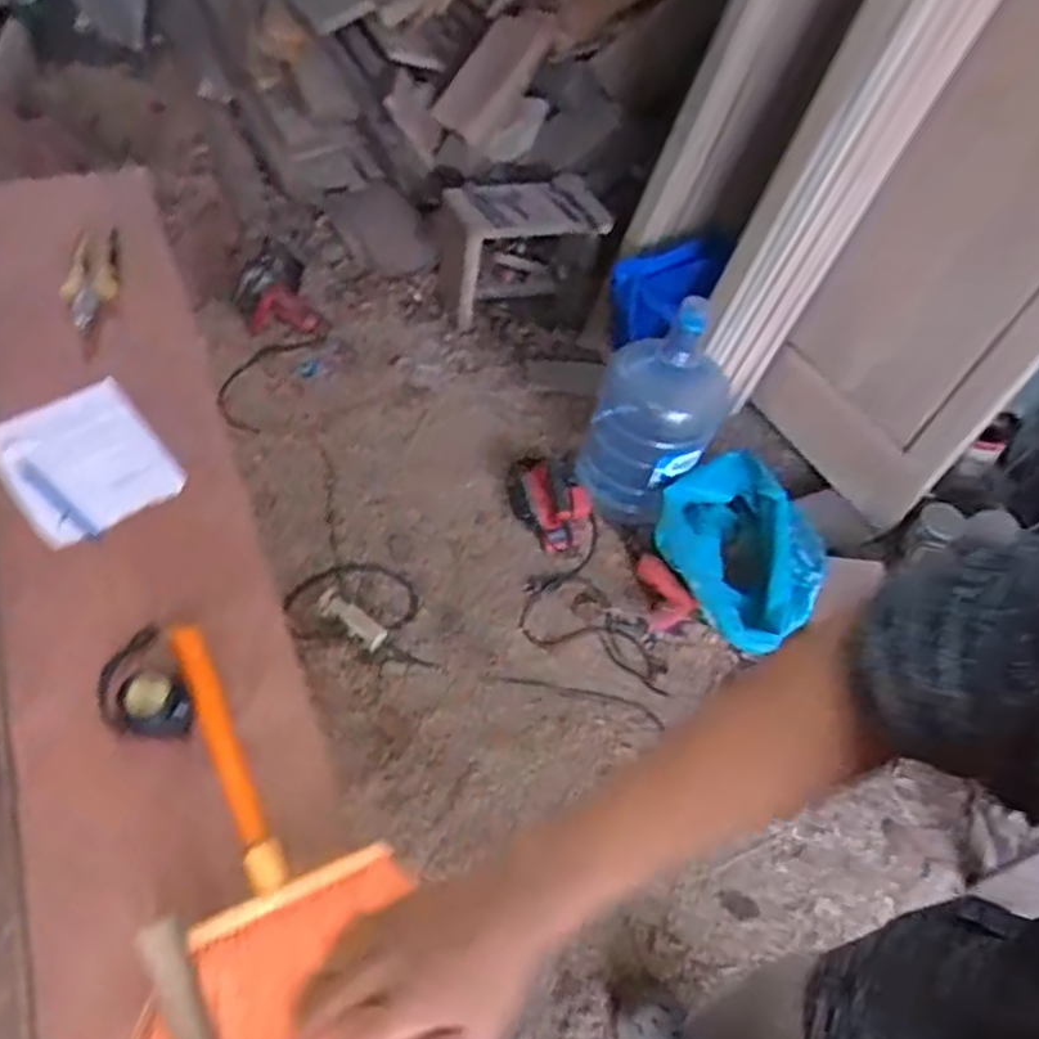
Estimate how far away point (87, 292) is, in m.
1.040
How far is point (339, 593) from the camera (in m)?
1.710
